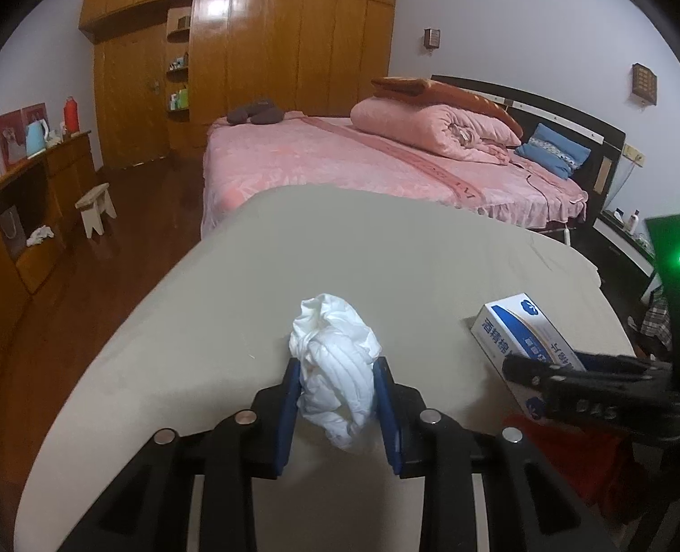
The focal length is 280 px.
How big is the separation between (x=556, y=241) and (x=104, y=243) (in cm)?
194.1

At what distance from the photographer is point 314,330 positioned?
0.118 metres

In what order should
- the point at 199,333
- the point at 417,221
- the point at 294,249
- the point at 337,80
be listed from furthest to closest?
the point at 337,80
the point at 417,221
the point at 294,249
the point at 199,333

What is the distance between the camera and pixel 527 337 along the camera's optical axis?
0.528 ft

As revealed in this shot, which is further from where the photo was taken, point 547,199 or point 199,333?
point 547,199

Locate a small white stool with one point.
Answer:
(96, 208)

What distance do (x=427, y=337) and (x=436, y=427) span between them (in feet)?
0.429

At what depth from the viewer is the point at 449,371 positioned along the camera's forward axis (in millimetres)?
171

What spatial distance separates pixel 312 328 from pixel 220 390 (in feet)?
0.261

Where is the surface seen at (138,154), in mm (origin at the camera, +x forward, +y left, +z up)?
(2401, 2387, 1505)

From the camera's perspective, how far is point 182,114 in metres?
2.230

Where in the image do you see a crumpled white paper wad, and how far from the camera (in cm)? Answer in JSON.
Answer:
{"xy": [337, 361], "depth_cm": 10.1}

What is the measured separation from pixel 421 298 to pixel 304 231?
143 millimetres

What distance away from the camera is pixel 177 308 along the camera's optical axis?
19.2cm

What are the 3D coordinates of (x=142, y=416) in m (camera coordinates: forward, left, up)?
(0.119, 0.121, -0.083)

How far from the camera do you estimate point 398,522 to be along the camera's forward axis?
0.093 m

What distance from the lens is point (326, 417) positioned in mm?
99

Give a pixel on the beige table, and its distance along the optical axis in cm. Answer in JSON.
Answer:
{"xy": [382, 239], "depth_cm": 29.5}

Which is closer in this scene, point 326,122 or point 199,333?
point 199,333

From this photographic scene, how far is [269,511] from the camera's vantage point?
0.308 ft

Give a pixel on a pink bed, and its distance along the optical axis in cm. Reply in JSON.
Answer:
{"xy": [360, 167], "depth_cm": 72.5}
